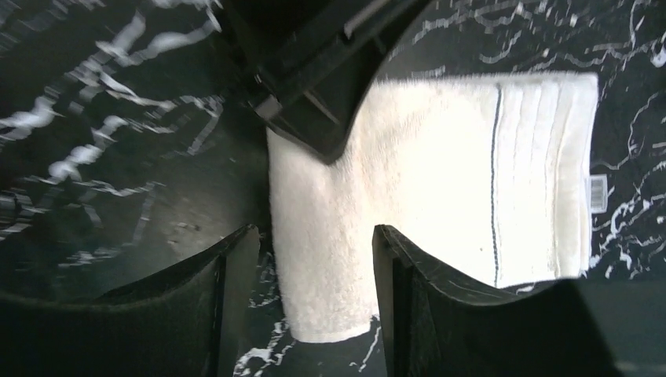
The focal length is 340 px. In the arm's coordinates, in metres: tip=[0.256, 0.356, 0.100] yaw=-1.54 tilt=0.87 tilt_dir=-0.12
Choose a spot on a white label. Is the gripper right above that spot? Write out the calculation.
White label: at (598, 180)
Where the gripper would land: (299, 217)
Gap right in the image: about 0.246 m
Gap up in the image: about 0.022 m
Image right, in the arm's axes = (cos(yaw), sin(yaw)) = (cos(-1.54), sin(-1.54)) = (0.031, -1.000)
Image up, in the arm's axes = (-sin(yaw), cos(yaw)) = (1.000, 0.031)
Move = gap right * image right + gap up * image up = 0.246 * (0.031, -1.000) + 0.022 * (1.000, 0.031) = (0.030, -0.245) m
New position = tip + move = (0.256, 0.356) + (0.030, -0.245) = (0.286, 0.111) m
Length of the move = sqrt(0.030^2 + (-0.245)^2) = 0.247 m
Lined up (within 0.02 m)? 0.247 >= 0.02, so no
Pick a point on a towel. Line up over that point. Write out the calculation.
Towel: at (461, 169)
Where the gripper would land: (299, 217)
Gap right in the image: about 0.113 m
Gap up in the image: about 0.031 m
Image right, in the arm's axes = (cos(yaw), sin(yaw)) = (cos(-1.54), sin(-1.54)) = (0.031, -1.000)
Image up, in the arm's axes = (-sin(yaw), cos(yaw)) = (1.000, 0.031)
Move = gap right * image right + gap up * image up = 0.113 * (0.031, -1.000) + 0.031 * (1.000, 0.031) = (0.035, -0.112) m
New position = tip + move = (0.256, 0.356) + (0.035, -0.112) = (0.291, 0.244) m
Length of the move = sqrt(0.035^2 + (-0.112)^2) = 0.117 m
Lined up before moving (within 0.02 m)? 0.117 >= 0.02, so no
